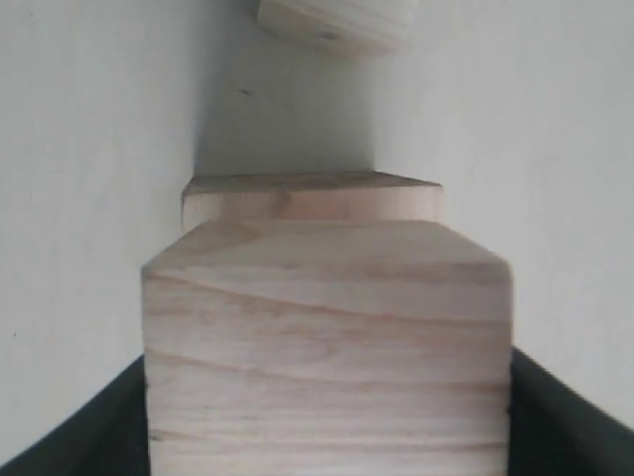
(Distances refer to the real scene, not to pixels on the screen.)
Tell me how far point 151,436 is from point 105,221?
0.165 m

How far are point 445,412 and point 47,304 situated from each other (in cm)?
19.6

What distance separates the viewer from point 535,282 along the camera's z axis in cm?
27.7

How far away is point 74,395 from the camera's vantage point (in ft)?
0.814

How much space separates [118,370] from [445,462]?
0.621 ft

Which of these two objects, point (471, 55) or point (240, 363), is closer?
point (240, 363)

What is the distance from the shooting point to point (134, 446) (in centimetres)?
8.6

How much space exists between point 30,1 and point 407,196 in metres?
0.162

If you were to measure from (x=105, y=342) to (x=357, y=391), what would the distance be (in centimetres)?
18.2

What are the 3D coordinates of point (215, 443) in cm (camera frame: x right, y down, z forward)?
(-1.6, 3.2, 9.1)

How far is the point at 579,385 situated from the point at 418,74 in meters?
0.170

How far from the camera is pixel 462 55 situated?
25.3cm

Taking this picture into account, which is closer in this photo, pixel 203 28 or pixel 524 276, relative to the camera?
pixel 203 28

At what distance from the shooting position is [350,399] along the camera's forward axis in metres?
0.092

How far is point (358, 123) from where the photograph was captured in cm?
25.0

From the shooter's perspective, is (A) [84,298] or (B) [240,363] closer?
(B) [240,363]

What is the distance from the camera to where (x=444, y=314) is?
9.2 cm

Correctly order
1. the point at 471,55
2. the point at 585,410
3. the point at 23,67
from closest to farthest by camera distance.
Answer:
the point at 585,410 < the point at 23,67 < the point at 471,55

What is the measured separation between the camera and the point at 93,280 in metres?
0.242

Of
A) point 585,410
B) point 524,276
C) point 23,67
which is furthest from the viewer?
point 524,276

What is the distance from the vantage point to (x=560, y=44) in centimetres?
26.0

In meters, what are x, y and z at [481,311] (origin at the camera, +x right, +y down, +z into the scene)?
(0.026, 0.012, 0.093)

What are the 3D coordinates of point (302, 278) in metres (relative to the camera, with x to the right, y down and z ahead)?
(-0.002, 0.006, 0.090)
